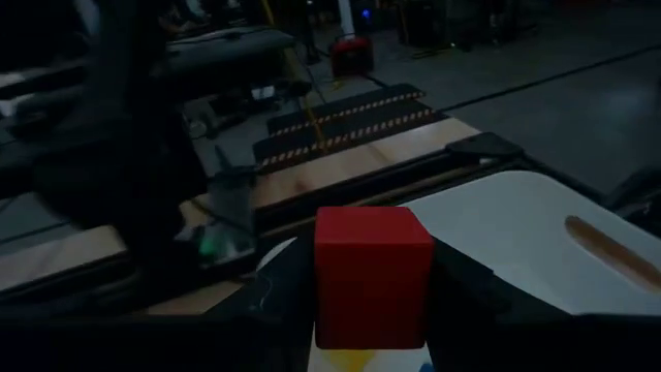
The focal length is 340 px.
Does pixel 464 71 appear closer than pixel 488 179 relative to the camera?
No

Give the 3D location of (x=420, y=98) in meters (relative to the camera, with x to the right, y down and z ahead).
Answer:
(0.753, -0.765, 2.906)

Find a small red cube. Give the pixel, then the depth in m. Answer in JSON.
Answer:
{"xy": [373, 274], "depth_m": 0.082}

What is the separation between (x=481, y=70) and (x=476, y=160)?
3.339 meters

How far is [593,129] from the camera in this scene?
79.05 inches

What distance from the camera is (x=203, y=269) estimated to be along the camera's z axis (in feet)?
1.000

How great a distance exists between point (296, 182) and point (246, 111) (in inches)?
128.86

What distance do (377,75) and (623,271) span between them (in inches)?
152.41

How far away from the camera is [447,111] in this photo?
264.8 cm

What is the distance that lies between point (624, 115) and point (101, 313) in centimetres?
274.2

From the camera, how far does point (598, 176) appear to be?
1650 mm

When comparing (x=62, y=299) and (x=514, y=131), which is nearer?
(x=62, y=299)

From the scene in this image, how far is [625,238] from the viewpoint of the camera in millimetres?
174

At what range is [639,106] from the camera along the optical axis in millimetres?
2116

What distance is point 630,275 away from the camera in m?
0.175

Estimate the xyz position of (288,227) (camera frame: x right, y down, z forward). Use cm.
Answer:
(-4.6, 4.2, 34.4)

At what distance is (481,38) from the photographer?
4.057 meters

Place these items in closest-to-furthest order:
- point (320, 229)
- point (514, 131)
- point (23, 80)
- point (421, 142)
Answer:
point (320, 229)
point (421, 142)
point (23, 80)
point (514, 131)
